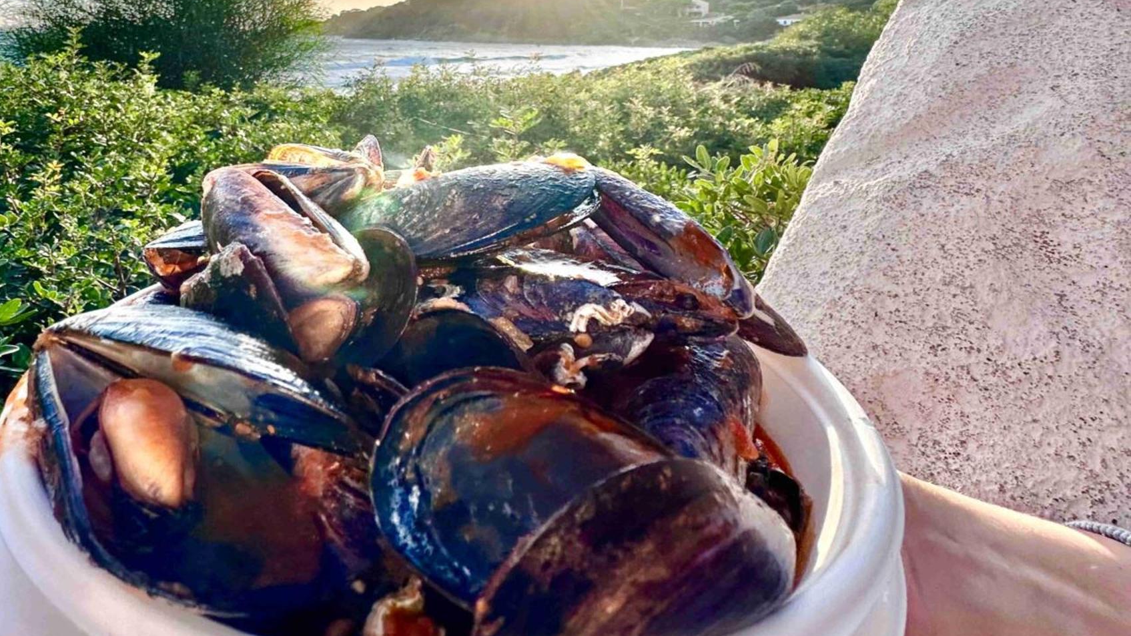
Operator: Find out if the open mussel shell seen at (213,372) is farther than 30 centimeters from the camera
a) No
b) Yes
Robot: a) No
Operator: Is the point at (563,199) less than 40 centimeters out from the lens?
a) Yes
b) No
Robot: a) Yes
Operator: camera distance: the point at (500,219) less than the point at (483,508)?
a) Yes
b) No
Robot: b) No
Operator: Please tell me the depth of the point at (351,514) as seen from the camera.
a) 5.7 centimeters
b) 9.1 centimeters
c) 14.6 centimeters
Robot: c) 14.6 centimeters
Operator: Checking: how far is the point at (483,508) from the open mussel shell seen at (213,372)?
a) 2.6 centimeters
b) 5.1 centimeters
c) 1.3 centimeters
d) 0.6 centimeters
Robot: b) 5.1 centimeters
